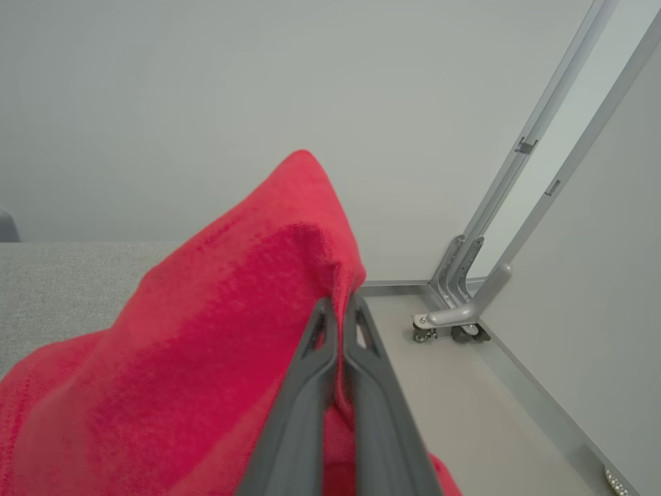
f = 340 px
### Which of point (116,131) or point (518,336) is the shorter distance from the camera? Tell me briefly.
Point (116,131), it seems.

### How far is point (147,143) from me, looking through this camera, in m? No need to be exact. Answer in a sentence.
The camera is 0.48 meters from point (147,143).

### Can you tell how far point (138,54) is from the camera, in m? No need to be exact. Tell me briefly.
About 0.43 meters from the camera.

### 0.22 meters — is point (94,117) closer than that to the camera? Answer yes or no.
no

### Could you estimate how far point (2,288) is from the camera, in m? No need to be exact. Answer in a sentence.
I'd estimate 0.27 meters.

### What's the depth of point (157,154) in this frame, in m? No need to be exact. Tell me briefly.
Looks like 0.50 meters.

